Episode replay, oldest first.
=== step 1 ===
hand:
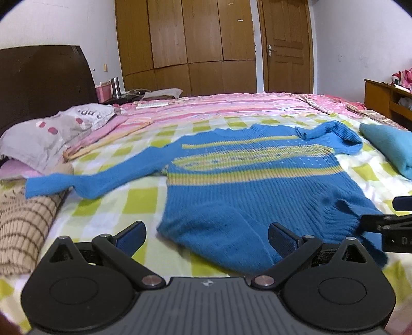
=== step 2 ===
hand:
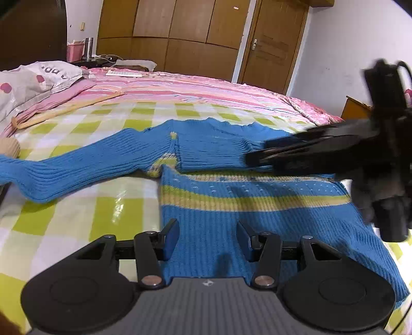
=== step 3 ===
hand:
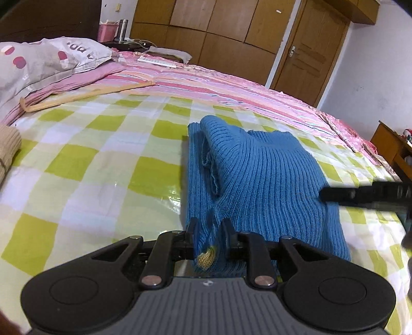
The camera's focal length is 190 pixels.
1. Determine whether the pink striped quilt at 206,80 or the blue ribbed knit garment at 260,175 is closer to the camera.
The blue ribbed knit garment
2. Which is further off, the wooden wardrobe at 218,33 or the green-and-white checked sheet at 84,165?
The wooden wardrobe
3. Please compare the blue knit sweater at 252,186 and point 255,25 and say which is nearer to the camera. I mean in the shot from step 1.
The blue knit sweater at 252,186
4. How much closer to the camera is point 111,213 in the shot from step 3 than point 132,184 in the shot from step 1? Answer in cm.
18.0 cm
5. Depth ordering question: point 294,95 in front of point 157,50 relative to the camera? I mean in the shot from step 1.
Yes
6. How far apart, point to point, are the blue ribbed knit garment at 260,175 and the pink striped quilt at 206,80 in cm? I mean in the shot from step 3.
69.6 cm
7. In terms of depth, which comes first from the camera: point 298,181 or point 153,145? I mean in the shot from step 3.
Point 298,181
